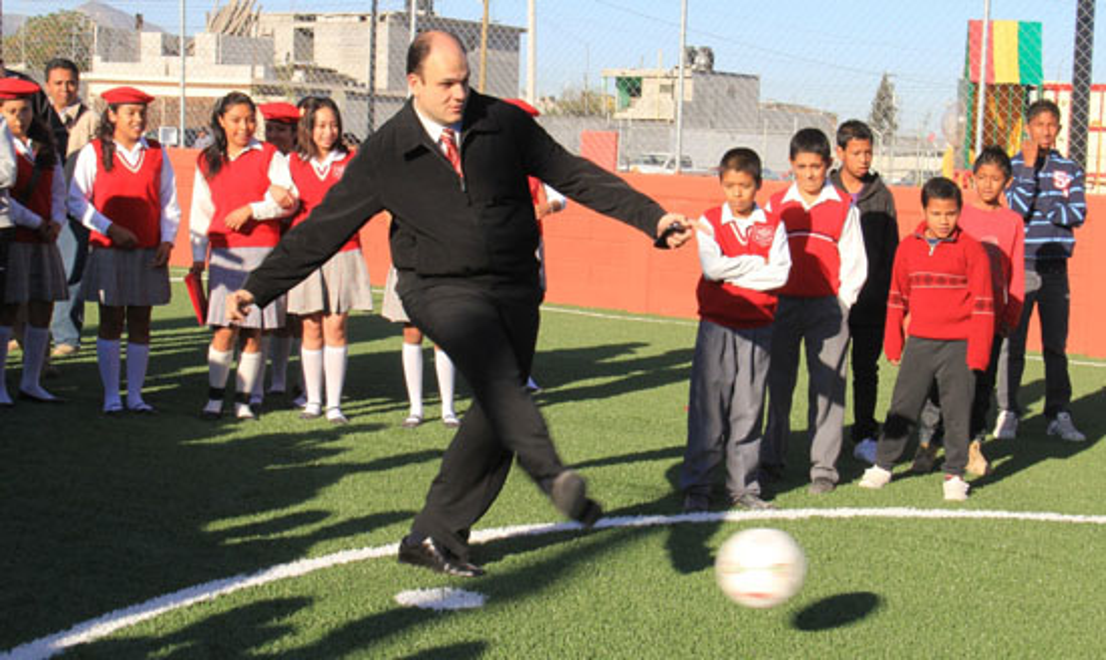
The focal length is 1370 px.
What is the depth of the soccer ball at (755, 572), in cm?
453.1
